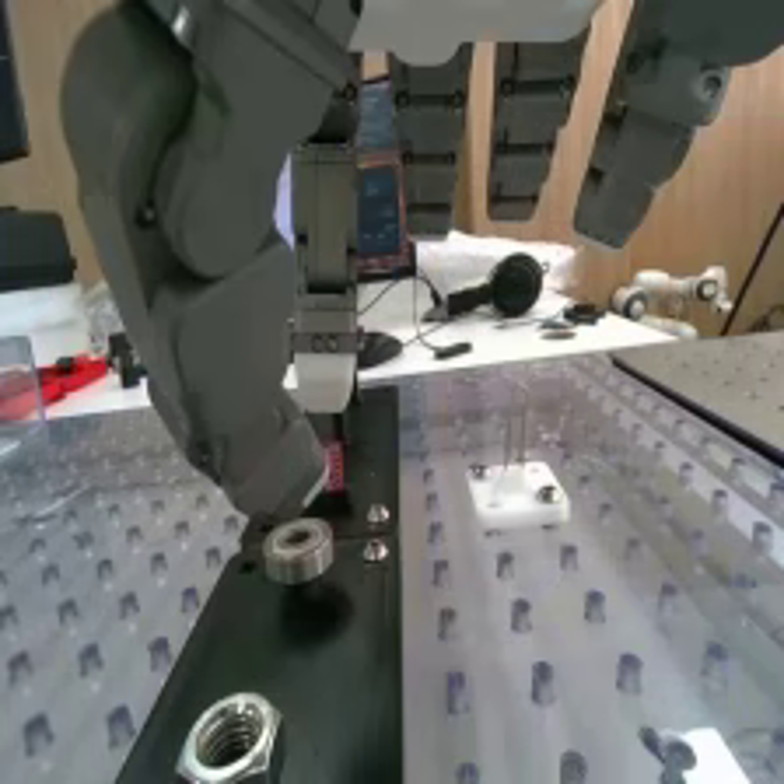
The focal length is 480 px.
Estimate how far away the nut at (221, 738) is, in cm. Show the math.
True span ≈ 1.8 cm
Edges: (187, 738), (278, 738)
Span in the image = 278 - 187 = 91 px
Distance = focal length · true span / span in the image = 480 · 1.8 / 91 = 9.5 cm
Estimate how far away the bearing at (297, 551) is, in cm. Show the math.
True span ≈ 2.2 cm
Edges: (264, 551), (330, 551)
Span in the image = 330 - 264 = 66 px
Distance = focal length · true span / span in the image = 480 · 2.2 / 66 = 16.0 cm
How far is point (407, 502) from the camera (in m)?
0.230
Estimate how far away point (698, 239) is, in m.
2.531
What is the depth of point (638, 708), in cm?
12.3
